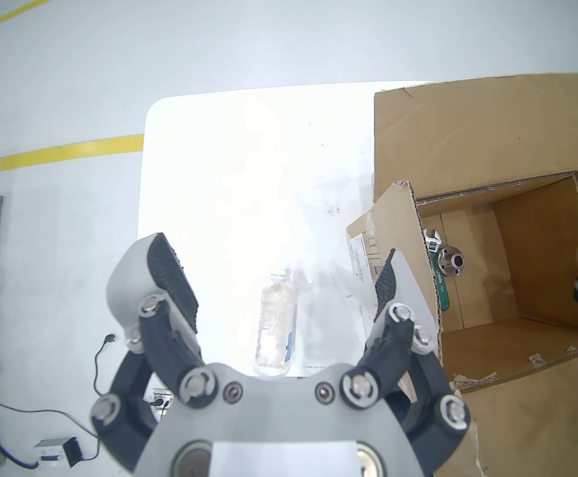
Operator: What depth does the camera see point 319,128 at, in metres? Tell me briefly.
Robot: About 0.461 m from the camera.
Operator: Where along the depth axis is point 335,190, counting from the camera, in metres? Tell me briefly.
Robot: Close to 0.444 m.
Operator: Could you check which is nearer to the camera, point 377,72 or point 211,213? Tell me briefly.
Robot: Point 211,213 is in front.
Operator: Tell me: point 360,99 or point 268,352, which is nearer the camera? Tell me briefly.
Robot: That would be point 268,352.
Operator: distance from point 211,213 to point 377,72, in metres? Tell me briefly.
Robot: Around 1.309 m, point to point.
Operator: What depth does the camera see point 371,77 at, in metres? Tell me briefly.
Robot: Roughly 1.142 m from the viewpoint.
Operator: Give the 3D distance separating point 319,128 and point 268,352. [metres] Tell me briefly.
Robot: About 0.459 m apart.
